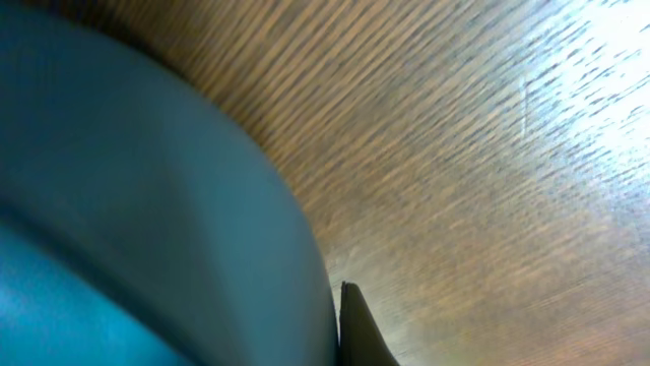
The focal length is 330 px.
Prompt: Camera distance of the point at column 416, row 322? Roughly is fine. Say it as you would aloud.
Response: One hundred twenty-seven millimetres.

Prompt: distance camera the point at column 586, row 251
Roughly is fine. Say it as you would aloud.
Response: One hundred two millimetres.

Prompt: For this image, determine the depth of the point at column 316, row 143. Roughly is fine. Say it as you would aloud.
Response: Ninety-four millimetres.

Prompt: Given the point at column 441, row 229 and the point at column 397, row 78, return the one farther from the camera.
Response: The point at column 441, row 229.

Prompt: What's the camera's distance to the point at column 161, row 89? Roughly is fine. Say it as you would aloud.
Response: Sixty-five millimetres.

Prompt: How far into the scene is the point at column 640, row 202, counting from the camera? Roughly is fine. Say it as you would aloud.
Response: Ninety-two millimetres.

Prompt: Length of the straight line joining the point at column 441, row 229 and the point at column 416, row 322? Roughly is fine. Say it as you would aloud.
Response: Forty-six millimetres.

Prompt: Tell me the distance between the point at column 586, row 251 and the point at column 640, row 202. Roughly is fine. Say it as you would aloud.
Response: Twenty millimetres.

